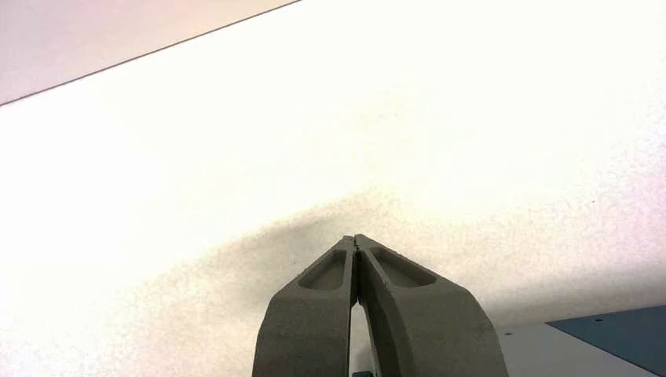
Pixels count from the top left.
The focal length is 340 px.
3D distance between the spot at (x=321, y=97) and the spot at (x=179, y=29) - 9.7 cm
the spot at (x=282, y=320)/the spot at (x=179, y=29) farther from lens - the spot at (x=179, y=29)
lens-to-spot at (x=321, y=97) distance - 22.1 cm
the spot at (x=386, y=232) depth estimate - 21.0 cm
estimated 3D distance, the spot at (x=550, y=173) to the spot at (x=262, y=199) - 18.4 cm
